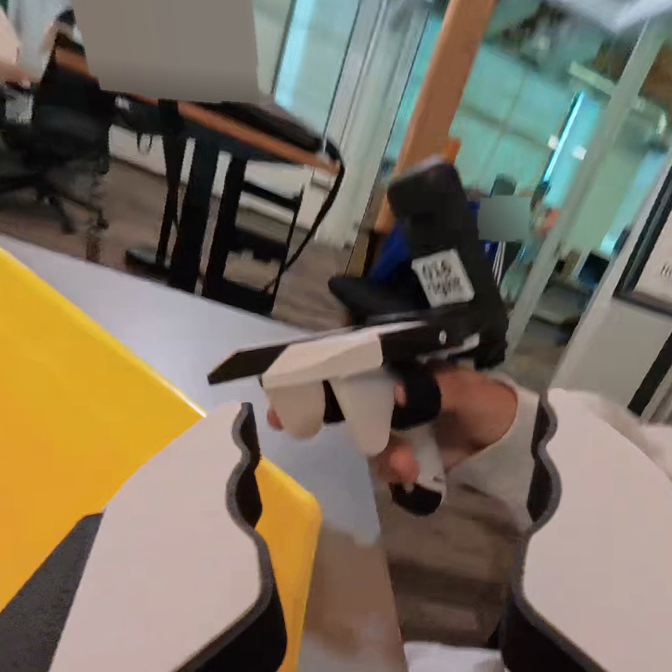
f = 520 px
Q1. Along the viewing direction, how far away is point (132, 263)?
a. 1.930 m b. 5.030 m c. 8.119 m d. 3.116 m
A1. d

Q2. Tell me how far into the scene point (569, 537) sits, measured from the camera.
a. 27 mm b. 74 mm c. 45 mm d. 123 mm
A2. b

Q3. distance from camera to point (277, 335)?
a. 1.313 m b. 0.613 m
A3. b

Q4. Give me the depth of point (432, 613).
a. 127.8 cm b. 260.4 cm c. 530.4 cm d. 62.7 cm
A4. a

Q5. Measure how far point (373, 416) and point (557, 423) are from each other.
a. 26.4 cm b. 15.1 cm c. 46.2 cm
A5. b

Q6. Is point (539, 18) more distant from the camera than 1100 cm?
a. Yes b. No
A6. b

